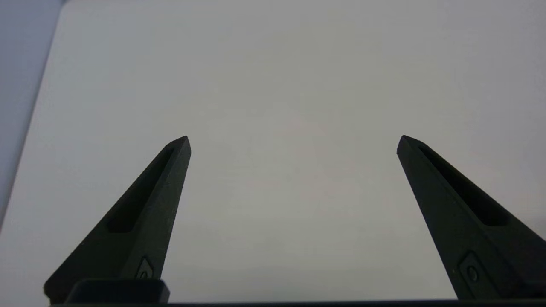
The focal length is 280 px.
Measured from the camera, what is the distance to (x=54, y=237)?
0.942ft

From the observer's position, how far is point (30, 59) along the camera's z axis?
33.7 cm

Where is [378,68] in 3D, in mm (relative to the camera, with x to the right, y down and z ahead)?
(125, -111, 340)

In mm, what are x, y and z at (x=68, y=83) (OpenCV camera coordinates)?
(-267, -94, 350)

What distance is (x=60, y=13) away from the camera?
1.257 feet

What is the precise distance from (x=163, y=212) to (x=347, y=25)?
36.0 centimetres

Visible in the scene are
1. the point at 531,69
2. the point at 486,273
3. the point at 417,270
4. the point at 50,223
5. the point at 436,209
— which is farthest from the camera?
the point at 531,69

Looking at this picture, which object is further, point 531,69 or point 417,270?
point 531,69

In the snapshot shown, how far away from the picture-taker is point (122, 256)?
6.7 centimetres

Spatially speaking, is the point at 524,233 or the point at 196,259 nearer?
the point at 524,233

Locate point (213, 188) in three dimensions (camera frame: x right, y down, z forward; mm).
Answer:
(-69, 34, 298)

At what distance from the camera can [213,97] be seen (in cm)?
33.5

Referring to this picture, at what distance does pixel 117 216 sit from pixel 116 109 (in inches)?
12.07

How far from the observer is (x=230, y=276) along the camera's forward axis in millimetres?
268

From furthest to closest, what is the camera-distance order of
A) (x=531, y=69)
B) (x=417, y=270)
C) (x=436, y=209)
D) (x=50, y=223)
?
(x=531, y=69) → (x=50, y=223) → (x=417, y=270) → (x=436, y=209)

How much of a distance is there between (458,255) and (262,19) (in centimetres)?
36.9

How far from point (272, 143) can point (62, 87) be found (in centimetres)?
28.1

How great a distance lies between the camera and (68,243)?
285 millimetres

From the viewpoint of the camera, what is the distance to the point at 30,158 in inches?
12.51

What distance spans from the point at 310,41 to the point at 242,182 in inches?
8.01

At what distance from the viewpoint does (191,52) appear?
1.174ft

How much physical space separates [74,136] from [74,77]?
0.278ft
